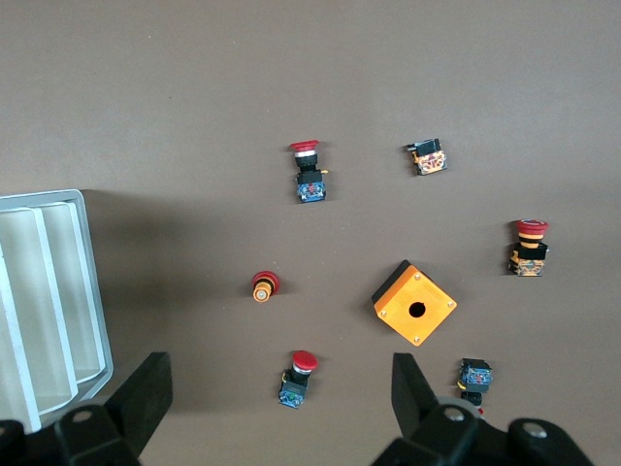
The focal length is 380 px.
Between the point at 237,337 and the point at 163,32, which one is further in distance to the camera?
the point at 237,337

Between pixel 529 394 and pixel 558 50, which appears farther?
pixel 529 394

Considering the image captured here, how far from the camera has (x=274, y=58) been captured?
1.571ft

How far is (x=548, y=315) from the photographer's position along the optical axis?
0.547m

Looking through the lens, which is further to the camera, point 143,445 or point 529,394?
point 529,394

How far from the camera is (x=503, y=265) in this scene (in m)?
0.532

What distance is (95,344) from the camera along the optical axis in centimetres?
53.8

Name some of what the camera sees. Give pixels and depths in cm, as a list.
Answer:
- red-capped push-button (297, 378): 54.5 cm

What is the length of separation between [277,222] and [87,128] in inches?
11.07

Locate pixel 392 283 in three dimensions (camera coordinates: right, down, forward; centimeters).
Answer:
(10.7, 6.3, 50.8)

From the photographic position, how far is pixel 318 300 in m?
0.544

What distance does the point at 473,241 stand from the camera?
0.525m

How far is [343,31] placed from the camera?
0.471 m

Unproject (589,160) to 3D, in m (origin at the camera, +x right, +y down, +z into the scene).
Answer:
(0.372, -0.103, 0.502)

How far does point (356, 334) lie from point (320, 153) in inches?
10.45

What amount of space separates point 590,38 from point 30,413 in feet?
2.600

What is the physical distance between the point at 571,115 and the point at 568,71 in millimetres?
55

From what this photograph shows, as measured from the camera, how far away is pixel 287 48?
47.6 centimetres
